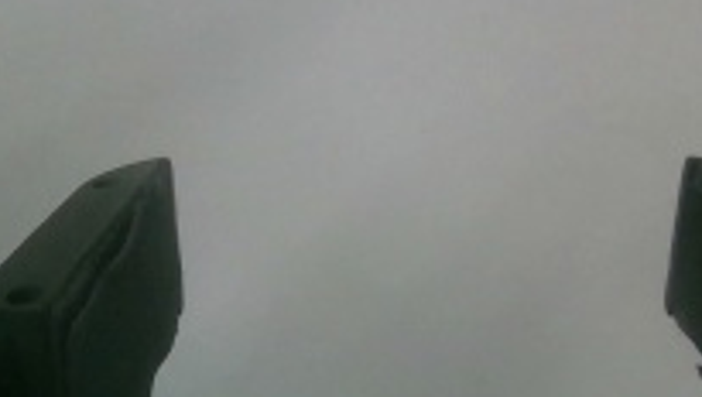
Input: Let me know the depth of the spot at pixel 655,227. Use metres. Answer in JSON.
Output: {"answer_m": 0.240}
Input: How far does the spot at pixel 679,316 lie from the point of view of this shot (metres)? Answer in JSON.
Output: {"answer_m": 0.098}
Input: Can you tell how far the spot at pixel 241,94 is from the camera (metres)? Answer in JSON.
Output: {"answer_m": 0.213}
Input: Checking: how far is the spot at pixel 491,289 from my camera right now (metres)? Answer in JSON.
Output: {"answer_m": 0.222}
